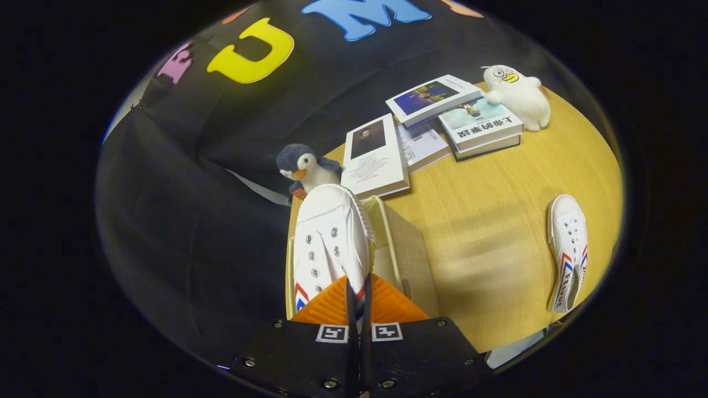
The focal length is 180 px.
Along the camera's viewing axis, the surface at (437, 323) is 62 millimetres out.
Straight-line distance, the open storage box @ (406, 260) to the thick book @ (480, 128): 316 millimetres.
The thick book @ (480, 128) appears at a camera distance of 267 millimetres.
